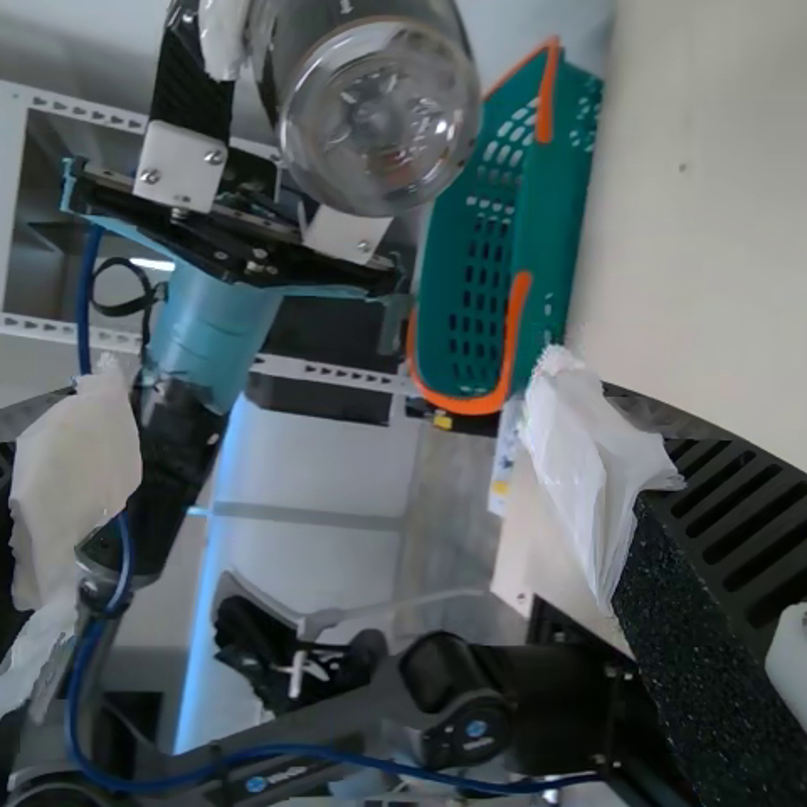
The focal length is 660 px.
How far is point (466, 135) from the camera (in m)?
0.197
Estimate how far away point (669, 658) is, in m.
0.083
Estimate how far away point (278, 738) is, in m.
0.476
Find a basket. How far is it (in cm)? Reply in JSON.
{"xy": [478, 253], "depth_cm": 87.0}
